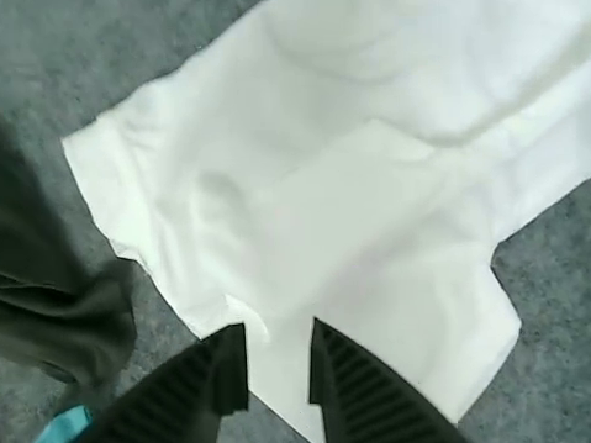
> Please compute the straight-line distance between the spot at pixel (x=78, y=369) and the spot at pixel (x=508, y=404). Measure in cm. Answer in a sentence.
It comes to 19.9 cm.
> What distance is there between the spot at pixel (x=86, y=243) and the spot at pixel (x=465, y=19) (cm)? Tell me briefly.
Somewhere around 21.3 cm.
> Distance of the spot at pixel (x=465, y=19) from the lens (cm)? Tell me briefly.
Depth: 27.2 cm.
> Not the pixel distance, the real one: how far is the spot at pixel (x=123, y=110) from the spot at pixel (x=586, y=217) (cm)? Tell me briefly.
21.9 cm
